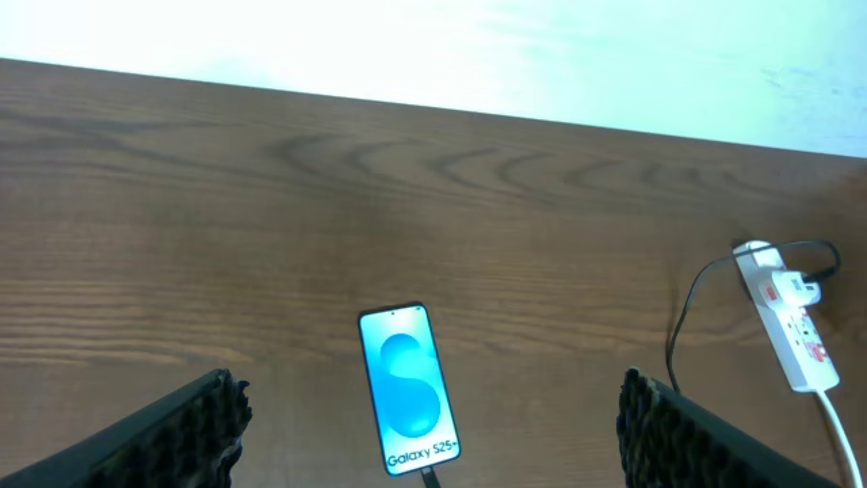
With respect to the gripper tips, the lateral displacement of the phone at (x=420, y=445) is 0.016 metres to the left.
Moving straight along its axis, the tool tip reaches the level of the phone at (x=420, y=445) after 0.221 metres.
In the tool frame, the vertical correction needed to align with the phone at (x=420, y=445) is 0.285 metres down.
